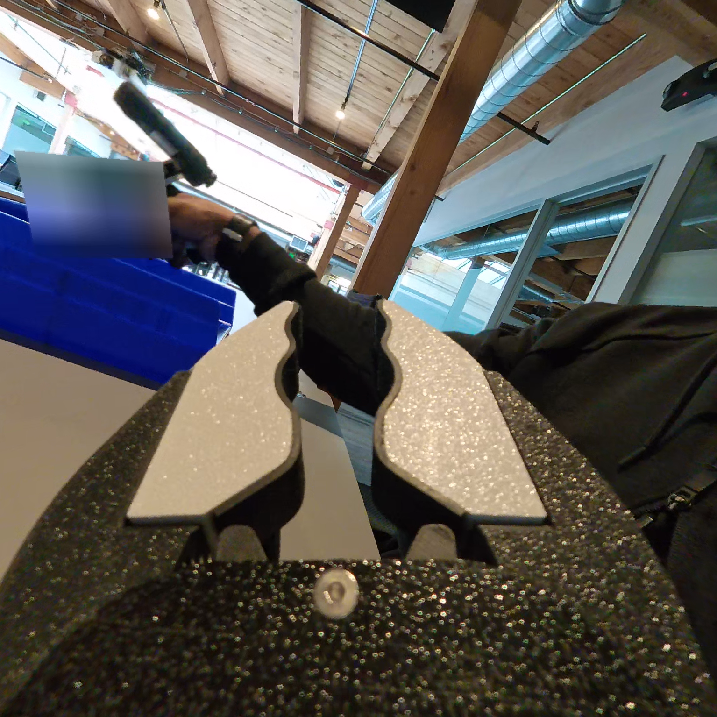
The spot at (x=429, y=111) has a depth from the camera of 1.70 meters.
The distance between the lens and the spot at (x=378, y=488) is 0.08 meters.
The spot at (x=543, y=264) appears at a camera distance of 4.63 meters.
